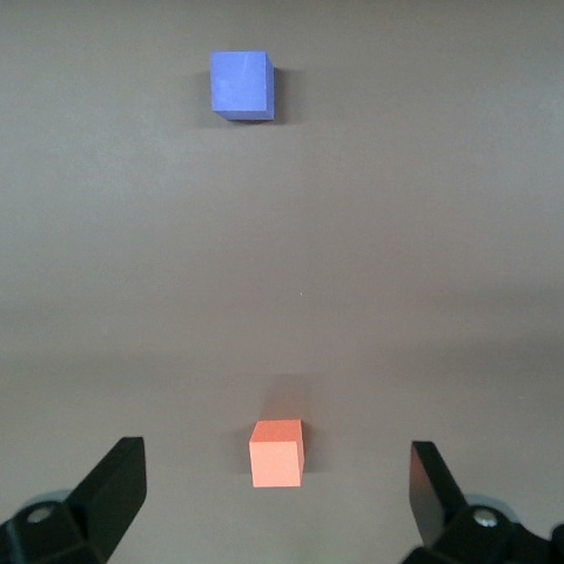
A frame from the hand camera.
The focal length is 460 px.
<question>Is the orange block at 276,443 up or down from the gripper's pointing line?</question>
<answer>Move the gripper down.</answer>
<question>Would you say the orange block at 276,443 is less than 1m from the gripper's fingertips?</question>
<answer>yes</answer>
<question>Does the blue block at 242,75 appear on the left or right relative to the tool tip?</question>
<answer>Pretty sure it's left.</answer>
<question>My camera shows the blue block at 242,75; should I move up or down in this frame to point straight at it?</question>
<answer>Up from the camera's view.</answer>
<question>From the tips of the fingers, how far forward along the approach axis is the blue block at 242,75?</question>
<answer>Still 0.355m.</answer>
